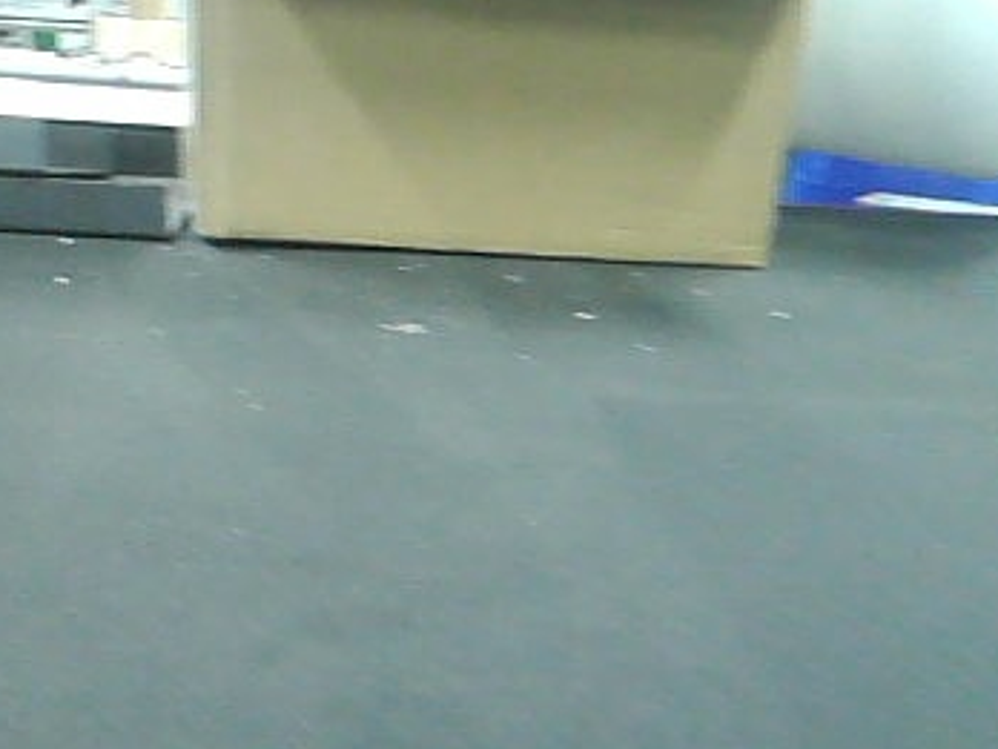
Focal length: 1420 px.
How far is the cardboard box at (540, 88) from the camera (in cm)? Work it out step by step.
True size ≈ 44.6 cm
Endpoints: (198, 73), (791, 99)
Apparent size = √((791 − 198)² + (99 − 73)²) = 594 px
Distance from the camera = focal length × true size ÷ apparent size = 1420 × 44.6 ÷ 594 = 106.6 cm
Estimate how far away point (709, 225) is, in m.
1.109
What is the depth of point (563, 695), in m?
0.442
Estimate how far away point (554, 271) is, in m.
1.059
